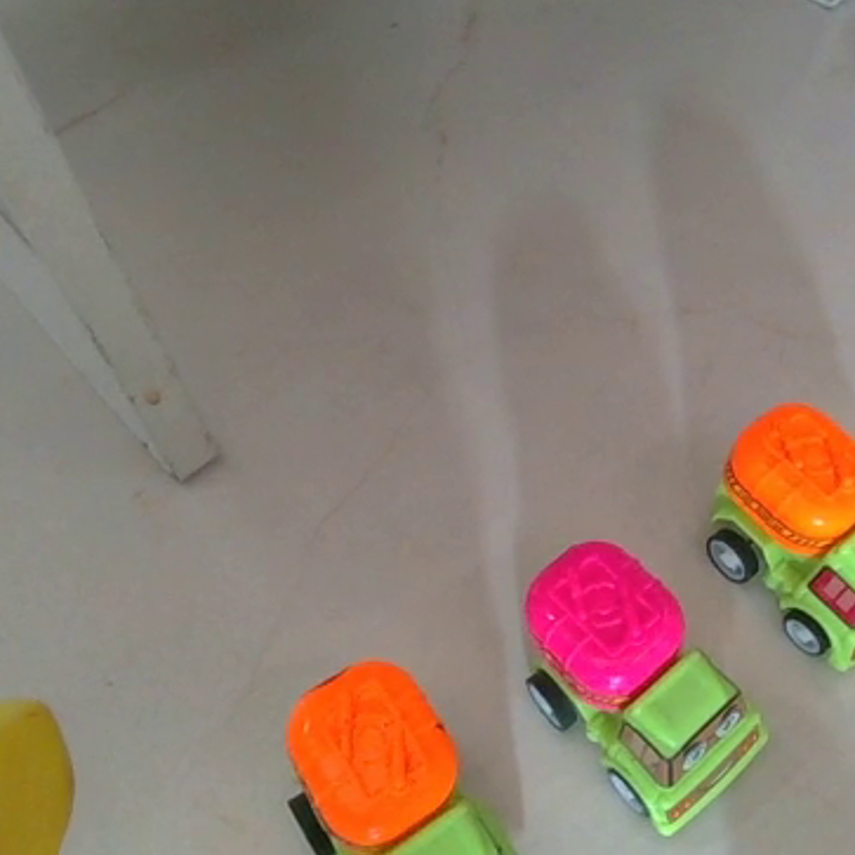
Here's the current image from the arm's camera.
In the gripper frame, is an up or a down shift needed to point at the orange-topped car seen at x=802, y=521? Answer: Down
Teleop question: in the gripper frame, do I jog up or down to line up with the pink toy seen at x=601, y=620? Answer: Down
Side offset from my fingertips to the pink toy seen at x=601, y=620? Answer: Right by 1.5 cm
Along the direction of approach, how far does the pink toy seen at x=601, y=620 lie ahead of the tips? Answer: 6.9 cm
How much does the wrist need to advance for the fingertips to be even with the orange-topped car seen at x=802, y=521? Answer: 8.9 cm
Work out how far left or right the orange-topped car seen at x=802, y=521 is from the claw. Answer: Right by 5.6 cm
